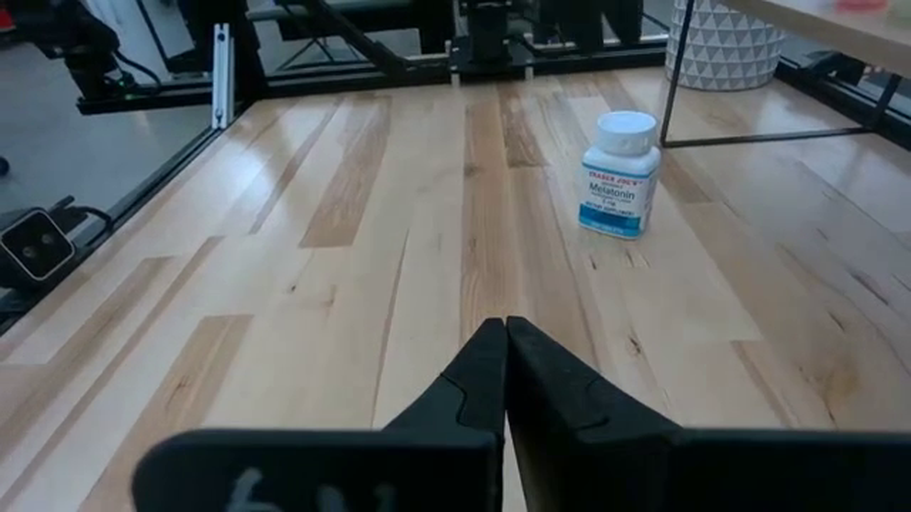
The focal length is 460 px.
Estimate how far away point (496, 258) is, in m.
0.341
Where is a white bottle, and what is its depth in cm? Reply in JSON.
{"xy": [618, 179], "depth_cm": 32.0}
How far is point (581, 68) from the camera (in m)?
0.681
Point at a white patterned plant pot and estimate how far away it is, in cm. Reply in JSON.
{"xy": [732, 54], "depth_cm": 54.0}
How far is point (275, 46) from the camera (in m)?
0.867
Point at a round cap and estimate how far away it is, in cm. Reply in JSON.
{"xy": [628, 127], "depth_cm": 30.6}
